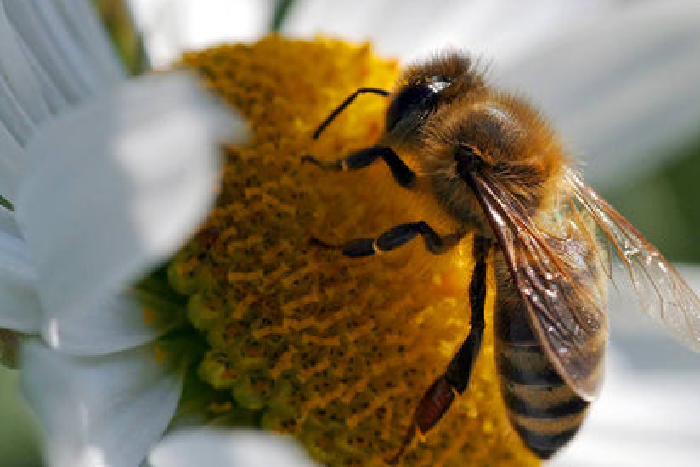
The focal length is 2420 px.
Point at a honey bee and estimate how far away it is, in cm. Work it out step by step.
Pixel: (529, 243)
Edge pixels: (410, 67), (600, 386)
Apparent size = sqrt((600 - 410)**2 + (386 - 67)**2) = 371 px
Physical size ~ 1.2 cm
Depth = focal length * physical size / apparent size = 2420 * 1.2 / 371 = 7.8 cm
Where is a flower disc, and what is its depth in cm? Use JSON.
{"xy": [342, 306], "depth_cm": 7.4}
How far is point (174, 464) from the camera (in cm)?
6.5
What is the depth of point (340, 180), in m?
0.075
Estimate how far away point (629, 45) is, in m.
0.096
